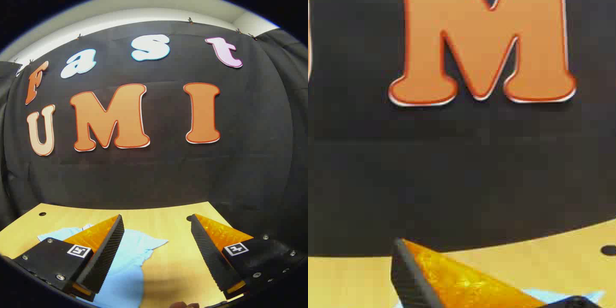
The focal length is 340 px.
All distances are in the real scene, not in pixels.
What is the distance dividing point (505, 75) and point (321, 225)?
0.489m

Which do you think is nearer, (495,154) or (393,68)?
(393,68)

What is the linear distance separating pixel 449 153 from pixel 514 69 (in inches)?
8.36

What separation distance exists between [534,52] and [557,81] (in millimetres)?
78

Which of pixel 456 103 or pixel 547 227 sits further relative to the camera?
pixel 547 227

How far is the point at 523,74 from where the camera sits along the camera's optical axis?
1.960 feet

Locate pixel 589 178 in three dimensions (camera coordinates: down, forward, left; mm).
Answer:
(70, 730, -300)

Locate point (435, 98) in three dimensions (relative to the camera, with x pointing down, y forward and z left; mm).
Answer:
(-111, 590, 47)

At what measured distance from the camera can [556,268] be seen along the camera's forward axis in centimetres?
64.7

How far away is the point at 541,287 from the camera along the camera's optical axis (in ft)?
1.925

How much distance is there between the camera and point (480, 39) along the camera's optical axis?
1.851 feet

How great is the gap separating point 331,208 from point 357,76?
0.990 ft

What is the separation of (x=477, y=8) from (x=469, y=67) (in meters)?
0.119

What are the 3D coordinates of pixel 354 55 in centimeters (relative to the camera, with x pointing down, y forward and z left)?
(-19.6, 53.9, 18.3)

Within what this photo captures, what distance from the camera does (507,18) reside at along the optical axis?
21.87 inches

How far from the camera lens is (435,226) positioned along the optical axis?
2.273ft

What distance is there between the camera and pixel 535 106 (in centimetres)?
62.8

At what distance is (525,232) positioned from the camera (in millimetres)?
749

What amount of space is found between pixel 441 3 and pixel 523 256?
58.9 cm

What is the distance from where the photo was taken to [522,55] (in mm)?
583
